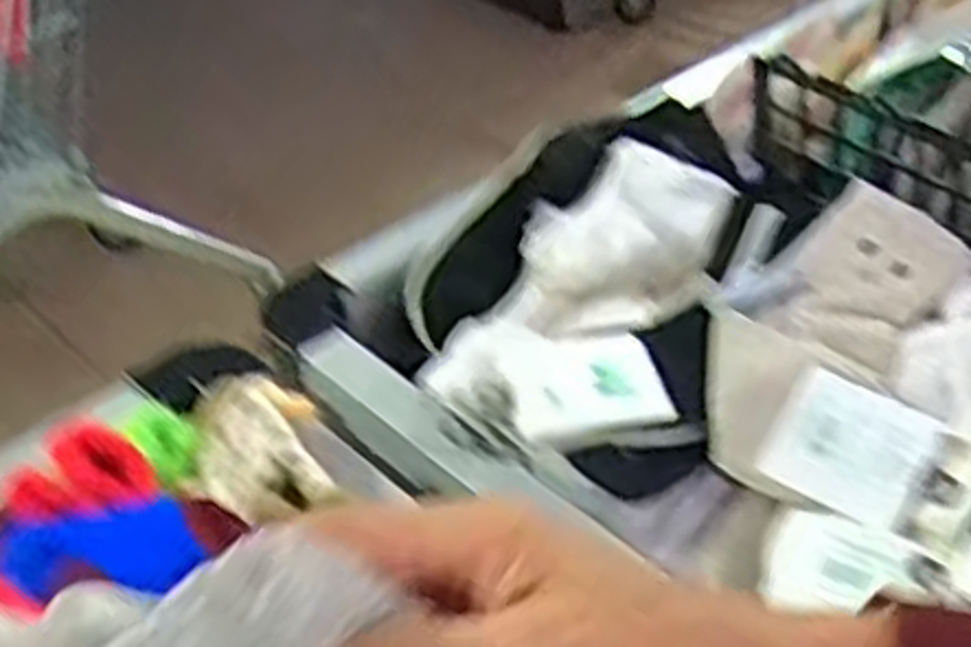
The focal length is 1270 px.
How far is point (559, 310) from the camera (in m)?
0.696
